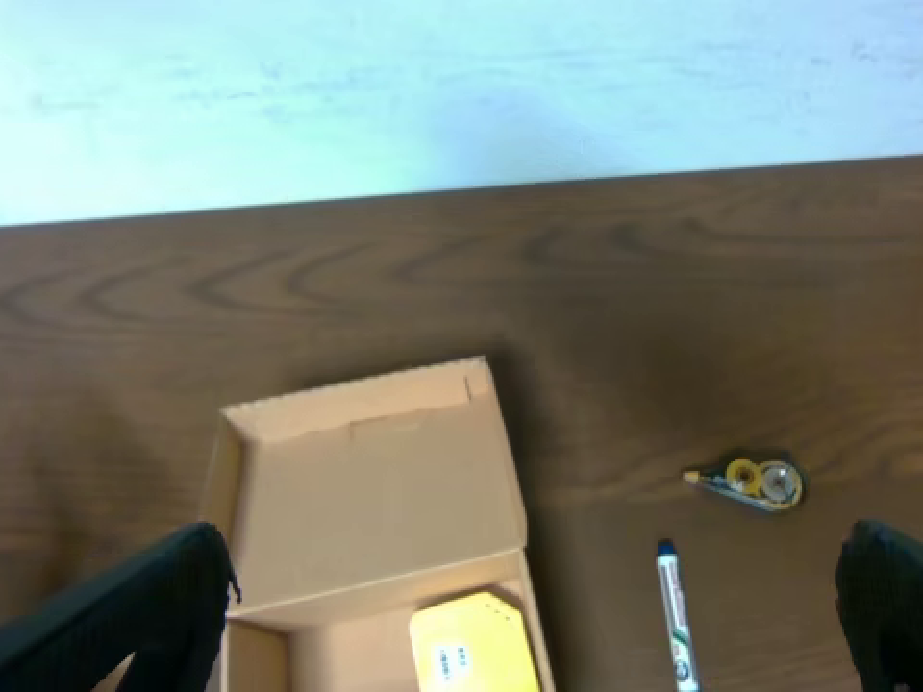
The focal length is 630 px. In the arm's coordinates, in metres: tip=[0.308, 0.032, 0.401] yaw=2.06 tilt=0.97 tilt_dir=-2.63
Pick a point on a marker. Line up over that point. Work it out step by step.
Marker: pixel (670, 560)
Spot straight below the gripper: (548, 683)
Offset right in the image ≈ 0.094 m
Offset up in the image ≈ 0.083 m
Image right, in the arm's axes = (cos(yaw), sin(yaw)) = (cos(2.06), sin(2.06)) = (-0.470, 0.883)
Image up, in the arm's axes = (-sin(yaw), cos(yaw)) = (-0.883, -0.470)
Move = offset right × image right + offset up × image up = 0.094 × (-0.470, 0.883) + 0.083 × (-0.883, -0.470) = (-0.117, 0.044) m
New position = tip + move = (0.308, 0.032) + (-0.117, 0.044) = (0.191, 0.076) m
Length of the move = √((-0.117)² + 0.044²) = 0.125 m
Lined up before the move (within 0.02 m)? 0.125 ≥ 0.02, so no
